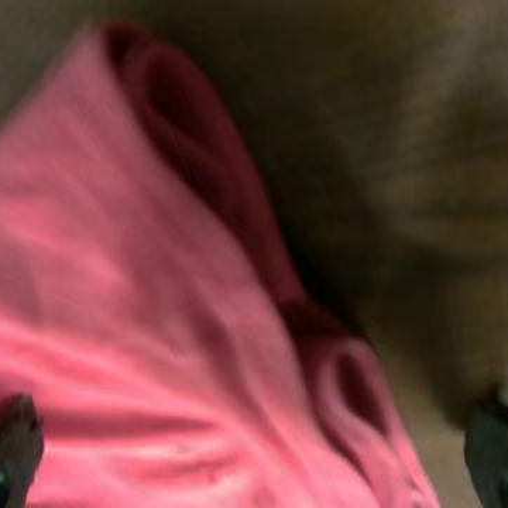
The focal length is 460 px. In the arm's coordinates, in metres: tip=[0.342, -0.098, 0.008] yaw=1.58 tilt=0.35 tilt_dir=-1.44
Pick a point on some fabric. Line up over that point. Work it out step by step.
Fabric: at (81, 281)
Where the gripper would land: (267, 391)
Offset right in the image ≈ -0.049 m
Offset up in the image ≈ 0.017 m
Image right, in the arm's axes = (cos(yaw), sin(yaw)) = (cos(1.58), sin(1.58)) = (-0.009, 1.000)
Image up, in the arm's axes = (-sin(yaw), cos(yaw)) = (-1.000, -0.009)
Move = offset right × image right + offset up × image up = -0.049 × (-0.009, 1.000) + 0.017 × (-1.000, -0.009) = (-0.017, -0.049) m
Target = tip + move = (0.342, -0.098) + (-0.017, -0.049) = (0.325, -0.147) m
Distance to move = √((-0.017)² + (-0.049)²) = 0.052 m
Lined up to begin with (within 0.02 m)? 0.052 ≥ 0.02, so no
